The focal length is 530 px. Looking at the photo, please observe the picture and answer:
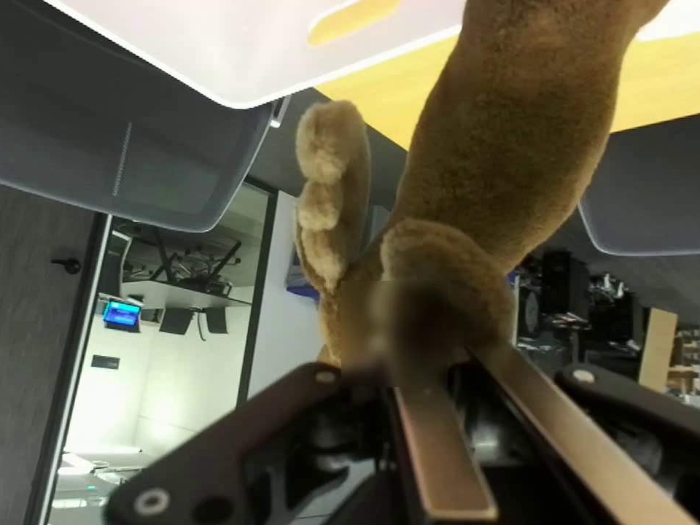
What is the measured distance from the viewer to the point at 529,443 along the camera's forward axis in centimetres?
9.9

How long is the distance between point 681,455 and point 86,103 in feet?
3.04

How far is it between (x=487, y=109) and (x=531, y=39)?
0.073 feet

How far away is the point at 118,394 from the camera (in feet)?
14.42

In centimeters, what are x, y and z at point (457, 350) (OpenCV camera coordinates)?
(2.7, 2.2, 13.7)

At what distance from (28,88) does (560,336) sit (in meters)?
4.51

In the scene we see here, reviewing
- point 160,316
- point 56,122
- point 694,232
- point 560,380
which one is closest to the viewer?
point 560,380

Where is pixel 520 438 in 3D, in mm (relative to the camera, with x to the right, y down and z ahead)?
(32, 33, 102)

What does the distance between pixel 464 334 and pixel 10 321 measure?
2937 mm

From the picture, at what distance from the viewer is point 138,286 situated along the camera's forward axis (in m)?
5.17

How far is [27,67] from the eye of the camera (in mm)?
777

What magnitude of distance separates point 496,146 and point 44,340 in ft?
9.86

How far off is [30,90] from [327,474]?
2.848 feet

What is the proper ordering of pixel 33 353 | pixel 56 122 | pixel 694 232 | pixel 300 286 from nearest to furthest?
pixel 56 122 < pixel 694 232 < pixel 33 353 < pixel 300 286

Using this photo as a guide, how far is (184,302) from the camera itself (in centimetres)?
541.7

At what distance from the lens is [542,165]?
16.1 cm

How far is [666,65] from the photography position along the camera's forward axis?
25.90 inches

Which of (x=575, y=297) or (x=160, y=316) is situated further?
(x=160, y=316)

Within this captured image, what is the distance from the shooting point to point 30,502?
249.9 centimetres

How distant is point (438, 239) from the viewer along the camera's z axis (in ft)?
0.45

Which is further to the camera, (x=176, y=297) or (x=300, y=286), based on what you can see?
(x=176, y=297)

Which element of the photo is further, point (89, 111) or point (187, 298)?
point (187, 298)

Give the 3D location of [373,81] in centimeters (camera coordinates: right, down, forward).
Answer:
(3.2, -25.1, 74.5)
